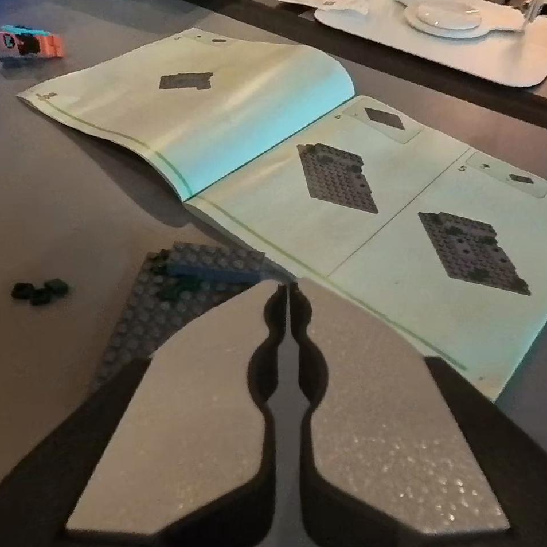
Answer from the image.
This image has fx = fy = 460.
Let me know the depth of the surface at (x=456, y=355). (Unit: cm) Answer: 21.0 centimeters
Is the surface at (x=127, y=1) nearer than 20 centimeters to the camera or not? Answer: No
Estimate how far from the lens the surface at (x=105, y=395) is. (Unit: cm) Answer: 8.6 centimeters
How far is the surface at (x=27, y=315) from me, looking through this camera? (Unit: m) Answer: 0.228 meters
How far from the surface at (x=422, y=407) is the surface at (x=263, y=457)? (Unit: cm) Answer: 3.1 centimeters
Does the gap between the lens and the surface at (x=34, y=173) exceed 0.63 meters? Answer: No
